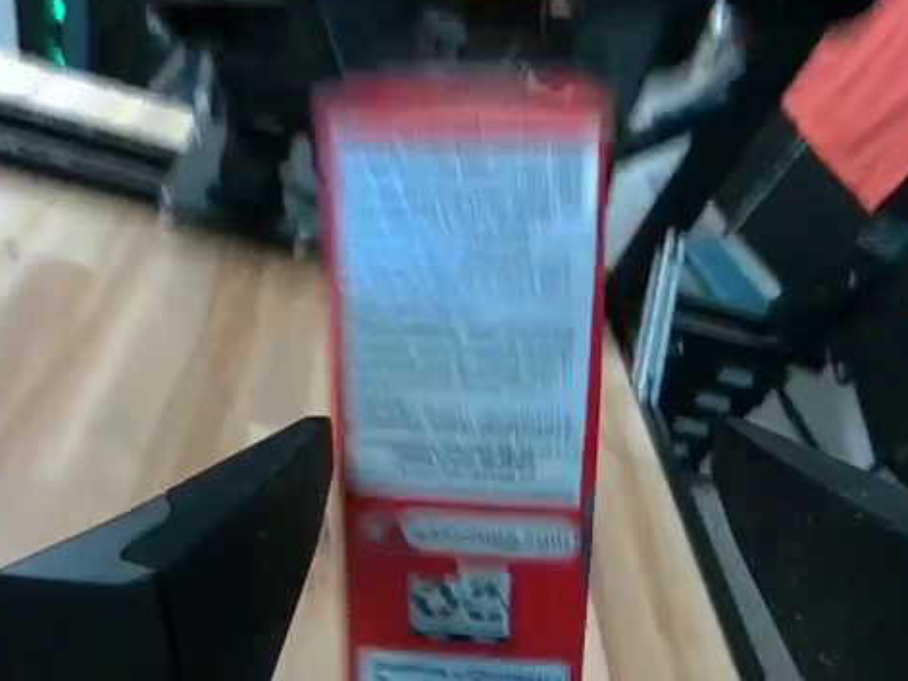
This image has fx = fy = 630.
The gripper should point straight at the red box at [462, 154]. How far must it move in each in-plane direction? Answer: left by 1.2 cm / up by 5.0 cm
